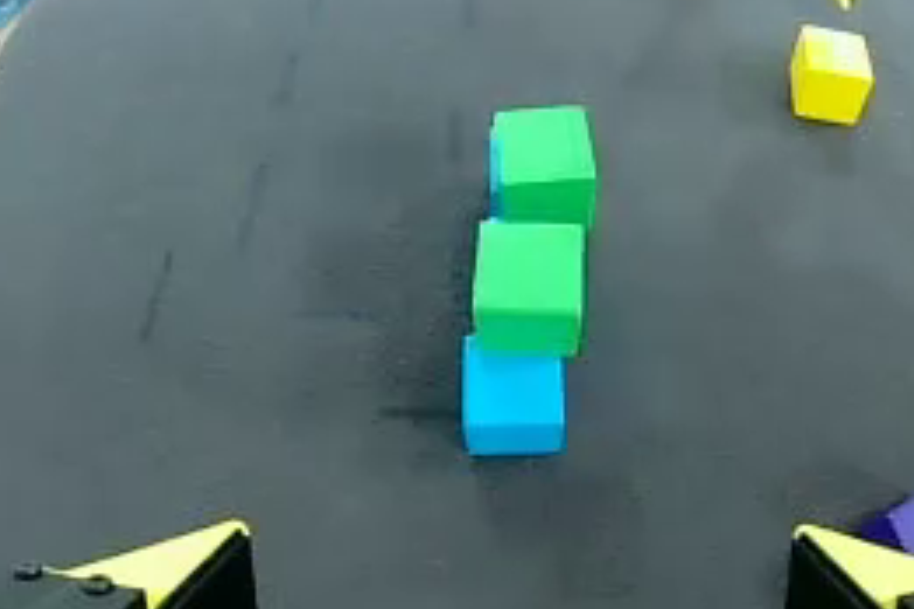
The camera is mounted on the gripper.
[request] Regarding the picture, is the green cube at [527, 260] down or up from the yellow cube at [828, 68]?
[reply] down
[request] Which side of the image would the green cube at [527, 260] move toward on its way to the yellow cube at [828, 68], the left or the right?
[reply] right
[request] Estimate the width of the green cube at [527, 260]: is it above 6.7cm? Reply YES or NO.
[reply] NO
